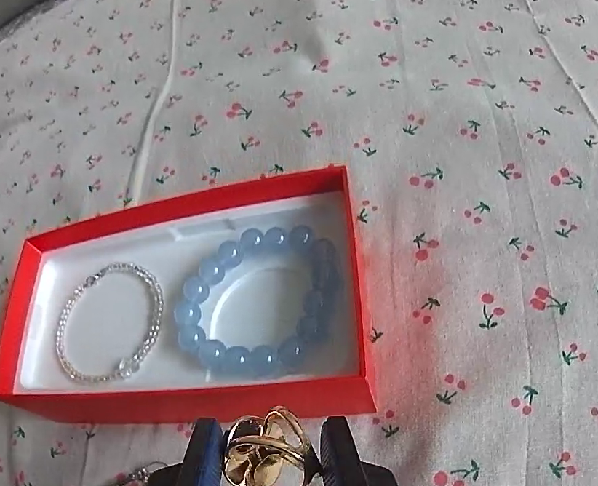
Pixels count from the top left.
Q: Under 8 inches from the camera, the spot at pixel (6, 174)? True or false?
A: False
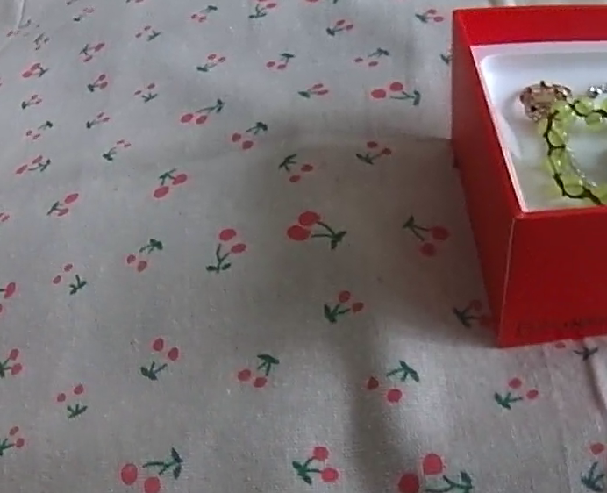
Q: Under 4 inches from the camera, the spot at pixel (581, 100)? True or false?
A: False
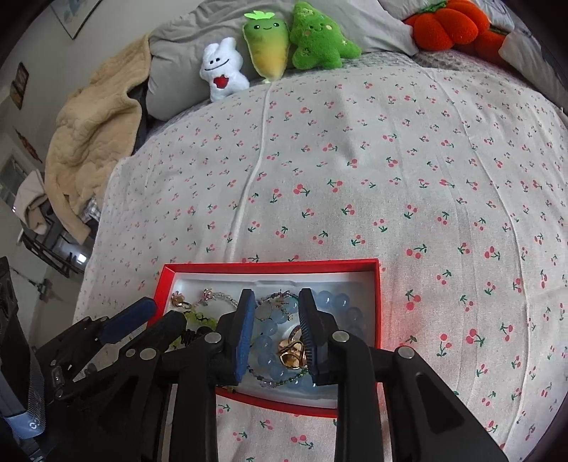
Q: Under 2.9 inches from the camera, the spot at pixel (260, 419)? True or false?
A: False
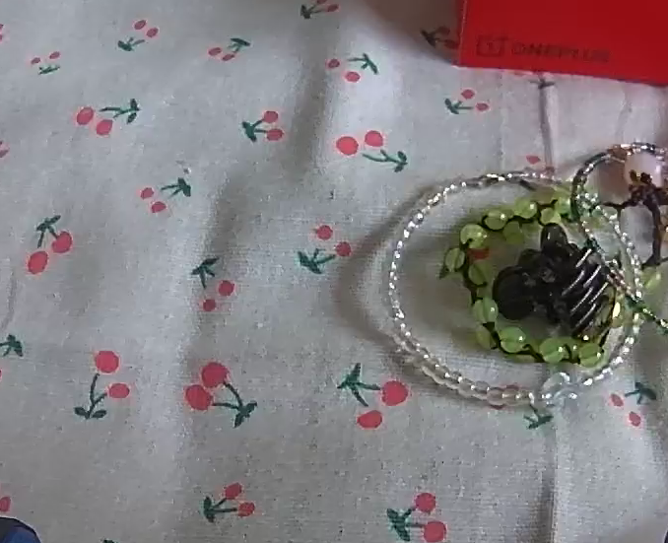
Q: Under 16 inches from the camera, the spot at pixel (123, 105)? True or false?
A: True
